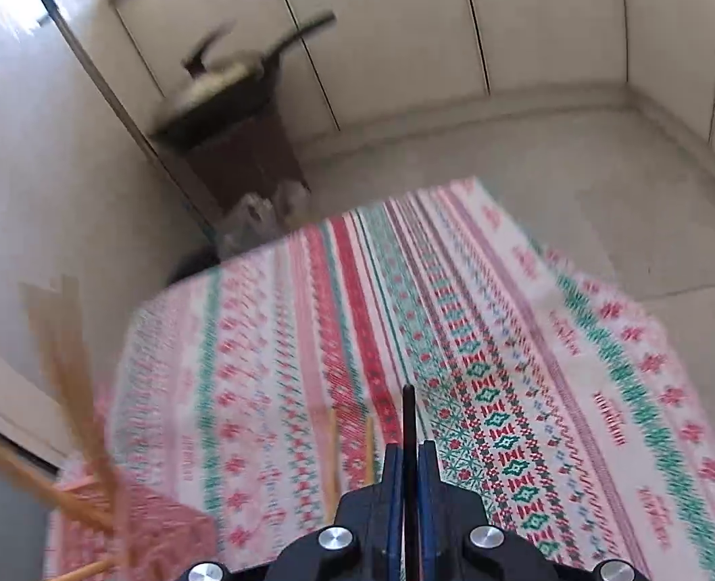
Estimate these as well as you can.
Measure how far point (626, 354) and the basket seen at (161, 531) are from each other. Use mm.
325
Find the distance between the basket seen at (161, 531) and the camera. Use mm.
203
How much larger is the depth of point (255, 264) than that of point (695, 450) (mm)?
264
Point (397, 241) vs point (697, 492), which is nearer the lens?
point (697, 492)
